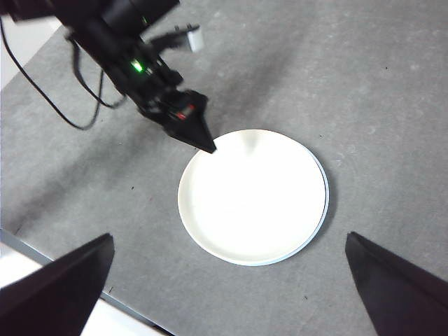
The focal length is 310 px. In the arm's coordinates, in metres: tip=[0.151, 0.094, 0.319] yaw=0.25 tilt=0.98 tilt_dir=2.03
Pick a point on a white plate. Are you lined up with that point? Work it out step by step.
White plate: at (253, 197)
Going straight down, the gripper lands at: (303, 330)
Error right in the picture ≈ -0.051 m
Error up in the picture ≈ 0.171 m
Picture right, in the arm's axes = (cos(yaw), sin(yaw)) = (cos(0.25), sin(0.25)) = (0.969, 0.247)
Picture up, in the arm's axes = (-sin(yaw), cos(yaw)) = (-0.247, 0.969)
Move = error right × picture right + error up × picture up = -0.051 × (0.969, 0.247) + 0.171 × (-0.247, 0.969) = (-0.092, 0.153) m
New position = tip + move = (0.151, 0.094) + (-0.092, 0.153) = (0.059, 0.247) m
Distance to move = √((-0.092)² + 0.153²) = 0.179 m
Lined up (within 0.02 m)? 0.179 ≥ 0.02, so no
